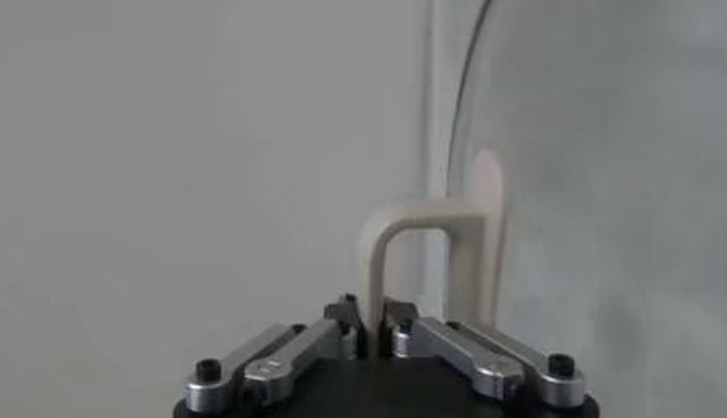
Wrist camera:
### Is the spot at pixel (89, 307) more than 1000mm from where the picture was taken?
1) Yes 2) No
2

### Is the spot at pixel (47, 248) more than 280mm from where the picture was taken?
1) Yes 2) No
1

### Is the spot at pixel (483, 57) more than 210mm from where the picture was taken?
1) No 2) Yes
2

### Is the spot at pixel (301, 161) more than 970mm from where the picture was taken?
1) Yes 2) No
2

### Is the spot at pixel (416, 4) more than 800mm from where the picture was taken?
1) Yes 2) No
2

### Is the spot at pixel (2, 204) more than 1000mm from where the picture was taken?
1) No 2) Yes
1

